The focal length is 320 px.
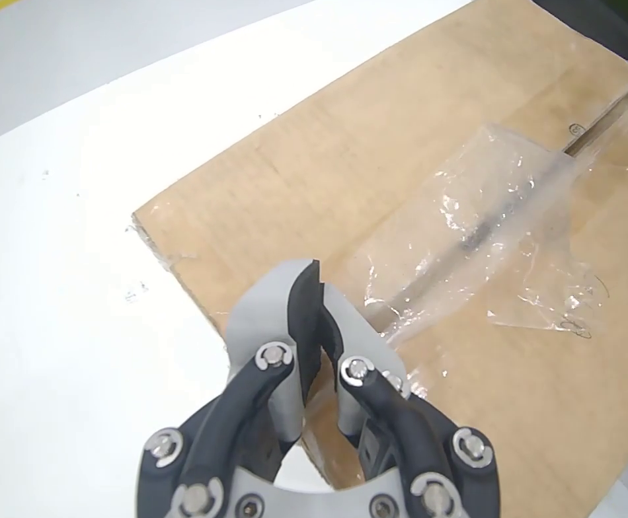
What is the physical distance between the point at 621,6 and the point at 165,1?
5.362ft

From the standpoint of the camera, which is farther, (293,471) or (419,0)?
(419,0)

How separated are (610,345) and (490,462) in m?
0.126

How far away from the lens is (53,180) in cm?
36.0

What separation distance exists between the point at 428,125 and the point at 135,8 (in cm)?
174.9

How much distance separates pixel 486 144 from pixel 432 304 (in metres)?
0.098

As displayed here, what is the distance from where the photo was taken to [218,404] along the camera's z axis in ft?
0.245

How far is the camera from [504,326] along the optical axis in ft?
0.468

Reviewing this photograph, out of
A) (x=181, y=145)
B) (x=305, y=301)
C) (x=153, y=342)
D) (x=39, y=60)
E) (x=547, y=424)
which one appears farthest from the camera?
(x=39, y=60)

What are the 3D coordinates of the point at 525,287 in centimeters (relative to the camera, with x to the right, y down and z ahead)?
(10.4, 1.4, 14.9)

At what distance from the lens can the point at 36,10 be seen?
1.367 meters

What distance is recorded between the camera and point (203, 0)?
1.387m

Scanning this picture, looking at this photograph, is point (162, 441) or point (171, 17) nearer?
point (162, 441)

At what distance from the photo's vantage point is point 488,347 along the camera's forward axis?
139 mm

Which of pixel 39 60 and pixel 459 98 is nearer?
pixel 459 98

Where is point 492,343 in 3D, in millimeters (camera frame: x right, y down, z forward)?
(82, 39, 140)

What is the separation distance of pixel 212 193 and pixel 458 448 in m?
0.152

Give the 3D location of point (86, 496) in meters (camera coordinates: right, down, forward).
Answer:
(-0.200, 0.207, 0.249)

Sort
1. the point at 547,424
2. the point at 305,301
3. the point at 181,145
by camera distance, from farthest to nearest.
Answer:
1. the point at 181,145
2. the point at 547,424
3. the point at 305,301

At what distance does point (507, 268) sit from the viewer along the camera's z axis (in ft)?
0.500

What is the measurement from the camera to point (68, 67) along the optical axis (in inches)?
48.86

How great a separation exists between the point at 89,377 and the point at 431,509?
336mm

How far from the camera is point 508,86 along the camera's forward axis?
0.626 ft
